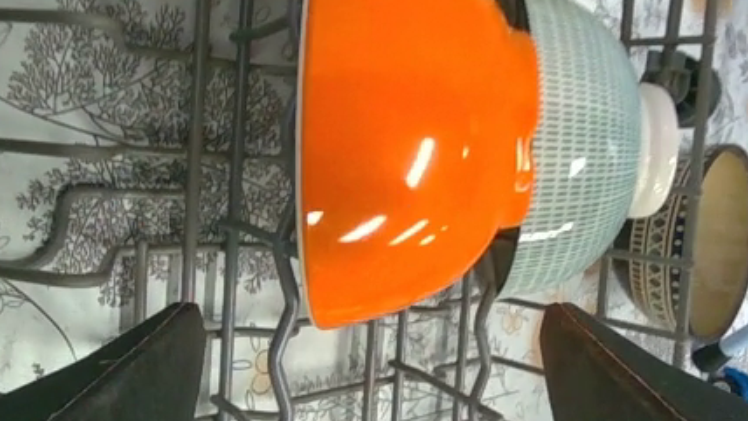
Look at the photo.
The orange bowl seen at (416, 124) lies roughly 48 millimeters from the fingertips.
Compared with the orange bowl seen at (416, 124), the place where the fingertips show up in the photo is lower.
